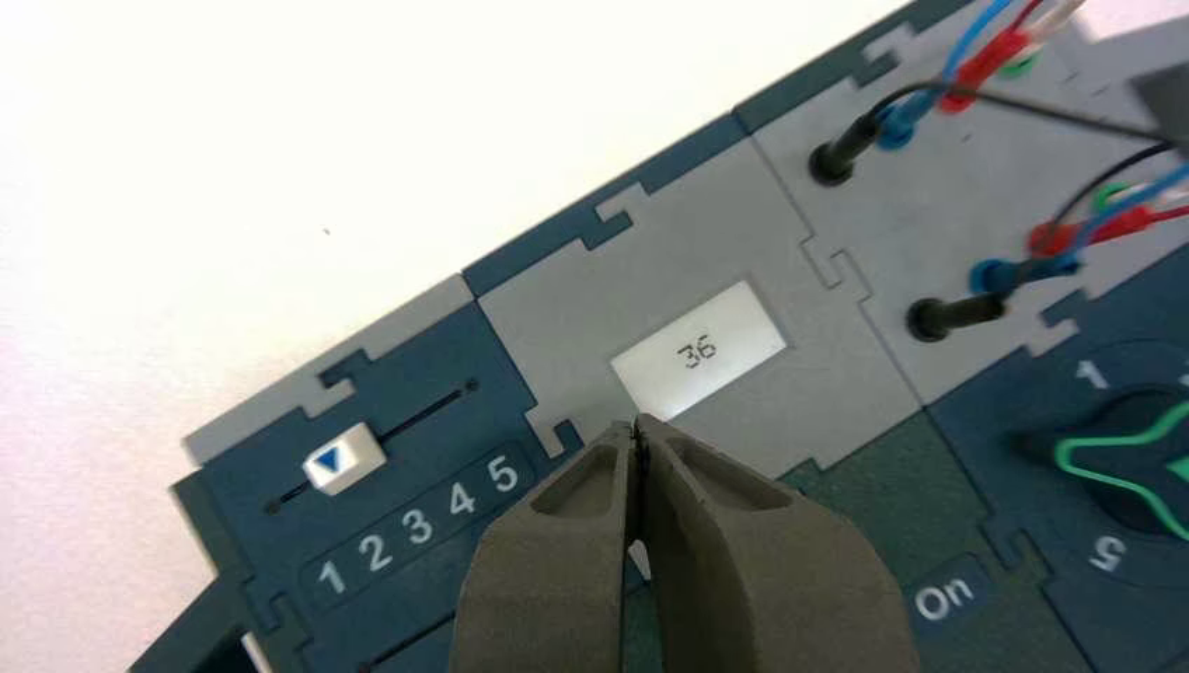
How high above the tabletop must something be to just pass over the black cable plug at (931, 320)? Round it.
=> It reaches 12 centimeters.
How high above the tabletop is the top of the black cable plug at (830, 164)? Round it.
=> It reaches 11 centimeters.
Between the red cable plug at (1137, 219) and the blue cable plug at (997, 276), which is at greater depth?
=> It would be the blue cable plug.
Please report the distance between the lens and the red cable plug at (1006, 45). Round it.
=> About 16 centimeters from the camera.
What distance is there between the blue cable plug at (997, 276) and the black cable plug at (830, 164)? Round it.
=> Roughly 6 centimeters.
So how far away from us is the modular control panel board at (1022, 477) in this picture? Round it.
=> Approximately 18 centimeters.
